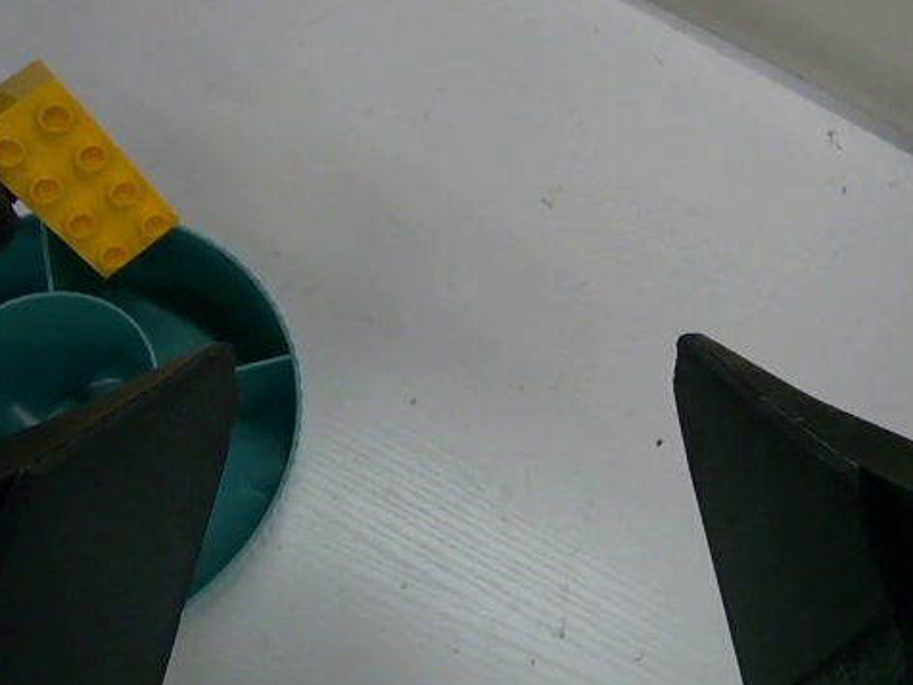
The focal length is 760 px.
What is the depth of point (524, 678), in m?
0.324
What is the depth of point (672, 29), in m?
0.527
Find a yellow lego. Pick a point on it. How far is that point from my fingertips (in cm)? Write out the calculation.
Where the fingertips would meet: pixel (454, 355), depth ≈ 14.9 cm
Yellow lego: pixel (52, 156), depth ≈ 22.4 cm
Forward = object depth - fingertip depth = 22.4 - 14.9 = 7.5 cm
Right of the fingertips ≈ -12.2 cm
Down from the fingertips ≈ -4.9 cm
Total distance = √(forward² + right² + down²) = √(7.5² + (-12.2)² + (-4.9)²) = 15.1 cm
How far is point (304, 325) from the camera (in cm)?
37.2
